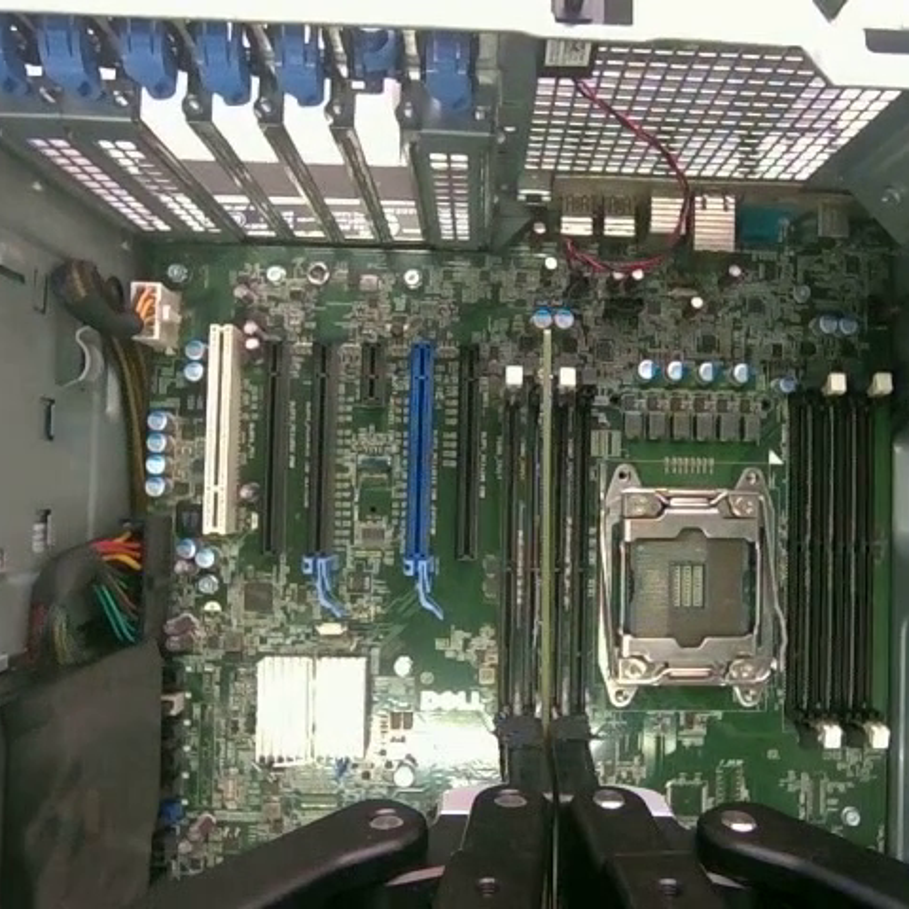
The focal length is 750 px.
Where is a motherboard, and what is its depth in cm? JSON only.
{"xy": [478, 491], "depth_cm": 31.9}
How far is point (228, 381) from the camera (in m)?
0.303
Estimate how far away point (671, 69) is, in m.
0.214
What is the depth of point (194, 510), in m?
0.311
